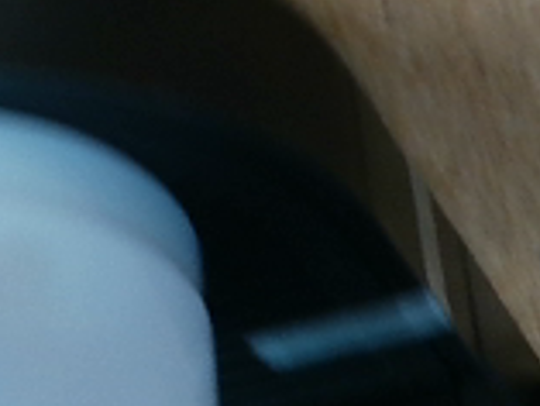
Say the depth of the point at (270, 246). In cm, please.

The depth is 15.3 cm.

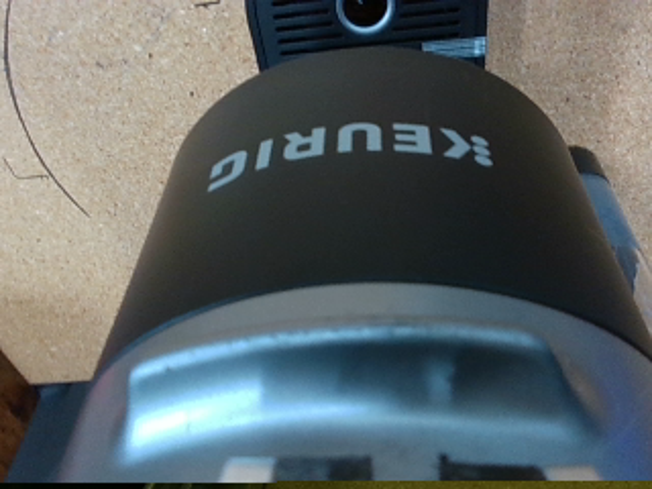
Say the depth of the point at (251, 371). In cm, please.

The depth is 8.0 cm.

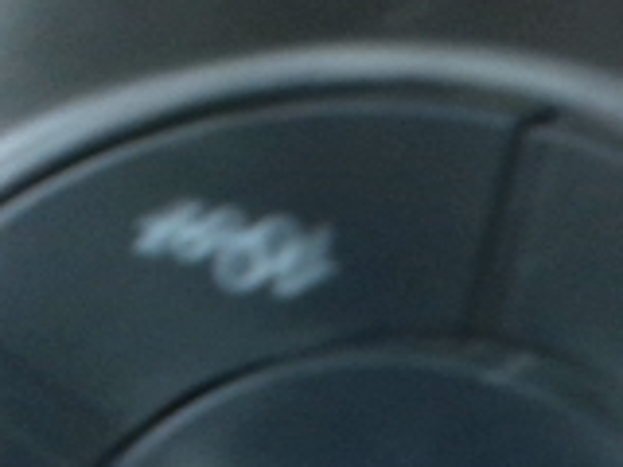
Say the depth of the point at (496, 231). In cm, please.

The depth is 5.9 cm.

